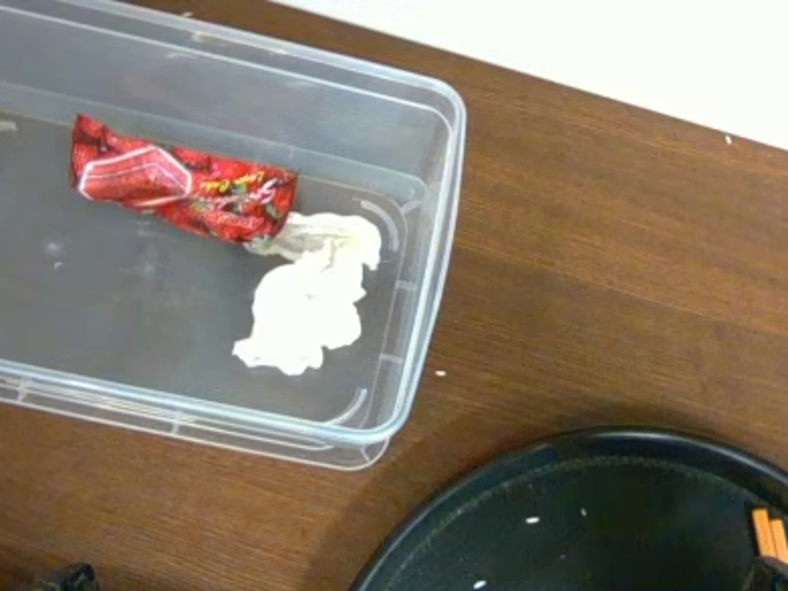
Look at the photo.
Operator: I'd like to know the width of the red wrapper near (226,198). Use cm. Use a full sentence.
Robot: A gripper closing on the red wrapper near (226,198) needs an opening of about 4.4 centimetres.
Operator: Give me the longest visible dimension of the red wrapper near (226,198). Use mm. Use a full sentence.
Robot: In the real world, the longest dimension of the red wrapper near (226,198) is about 134 millimetres.
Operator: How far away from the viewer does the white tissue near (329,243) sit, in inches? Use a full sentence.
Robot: The white tissue near (329,243) lies at roughly 14.6 inches from the camera.
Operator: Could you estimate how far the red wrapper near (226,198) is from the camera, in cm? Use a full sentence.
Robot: Measured from the camera, the red wrapper near (226,198) is 38.0 centimetres away.
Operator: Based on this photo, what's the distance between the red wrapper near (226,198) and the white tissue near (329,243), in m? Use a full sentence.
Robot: The red wrapper near (226,198) and the white tissue near (329,243) sit about 0.068 metres from each other.
